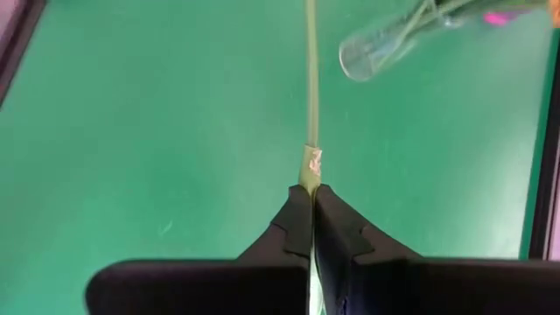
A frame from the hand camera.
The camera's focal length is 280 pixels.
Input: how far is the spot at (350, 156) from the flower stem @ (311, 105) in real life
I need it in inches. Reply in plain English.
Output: The segment joining the flower stem @ (311, 105) and the spot at (350, 156) has a length of 3.3 in.
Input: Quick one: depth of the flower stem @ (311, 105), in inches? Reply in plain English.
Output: Measured from the camera, the flower stem @ (311, 105) is 14.0 in away.
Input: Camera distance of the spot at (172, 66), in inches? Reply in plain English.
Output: The distance between the camera and the spot at (172, 66) comes out to 12.1 in.
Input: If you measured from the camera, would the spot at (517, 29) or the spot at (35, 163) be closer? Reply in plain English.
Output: Depth-wise, of the spot at (517, 29) and the spot at (35, 163), the nearer is the spot at (35, 163).
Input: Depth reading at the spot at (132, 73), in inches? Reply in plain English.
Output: The spot at (132, 73) lies at roughly 11.7 in from the camera.
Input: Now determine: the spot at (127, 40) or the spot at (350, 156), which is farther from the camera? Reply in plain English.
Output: Comparing the spot at (350, 156) and the spot at (127, 40), the more distant object is the spot at (350, 156).
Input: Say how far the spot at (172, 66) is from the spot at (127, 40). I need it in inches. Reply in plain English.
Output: The spot at (172, 66) and the spot at (127, 40) are 2.0 in apart.
